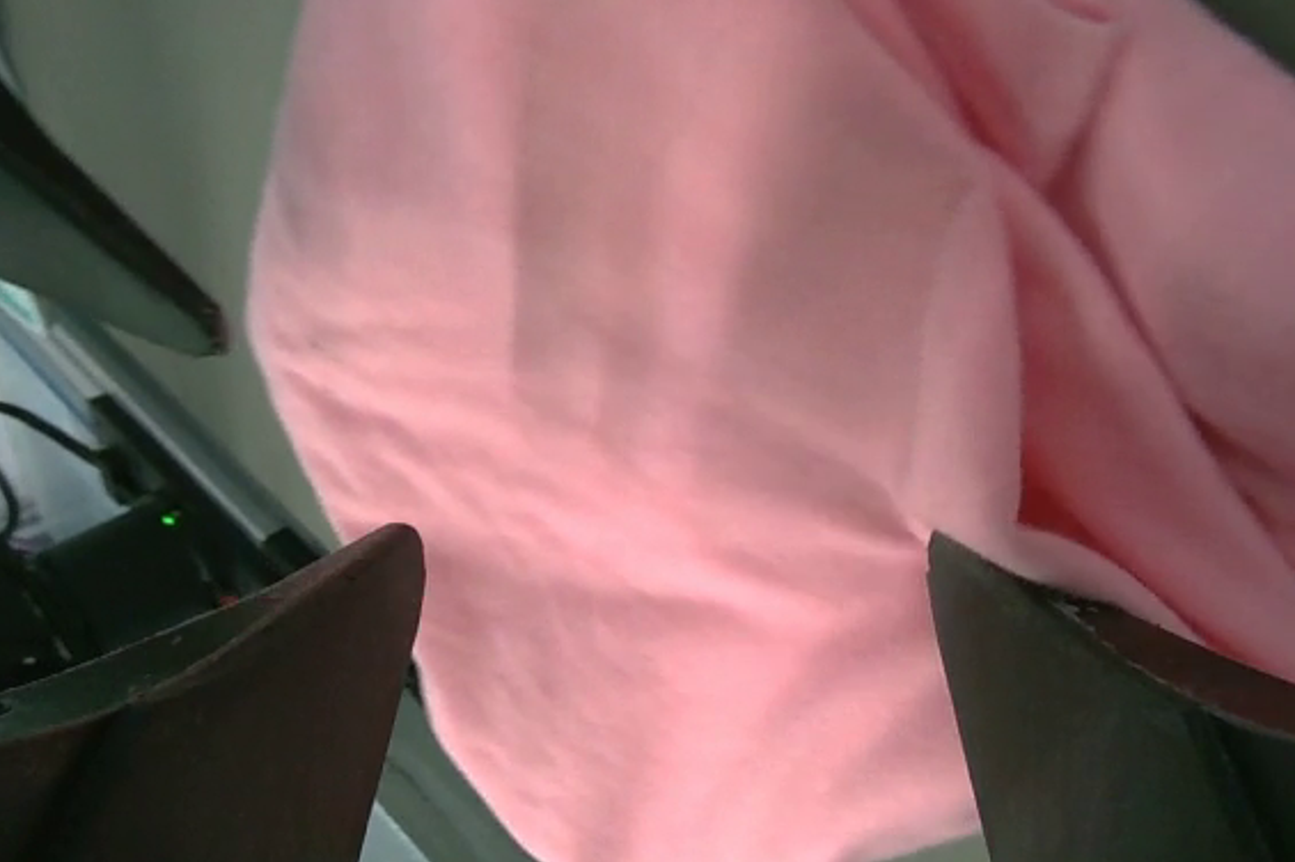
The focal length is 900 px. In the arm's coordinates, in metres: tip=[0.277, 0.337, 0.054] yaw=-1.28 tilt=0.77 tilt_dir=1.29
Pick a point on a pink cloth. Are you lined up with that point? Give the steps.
Pink cloth: at (746, 228)
Going straight down, the gripper lands at: (747, 490)
Offset right in the picture ≈ 0.001 m
Offset up in the picture ≈ 0.050 m
Picture right, in the arm's axes = (cos(yaw), sin(yaw)) = (cos(-1.28), sin(-1.28)) = (0.287, -0.958)
Picture up, in the arm's axes = (-sin(yaw), cos(yaw)) = (0.958, 0.287)
Move = offset right × picture right + offset up × picture up = 0.001 × (0.287, -0.958) + 0.050 × (0.958, 0.287) = (0.048, 0.013) m
New position = tip + move = (0.277, 0.337) + (0.048, 0.013) = (0.325, 0.350) m
Distance to move = √(0.048² + 0.013²) = 0.050 m
Lined up (within 0.02 m)? 0.050 ≥ 0.02, so no
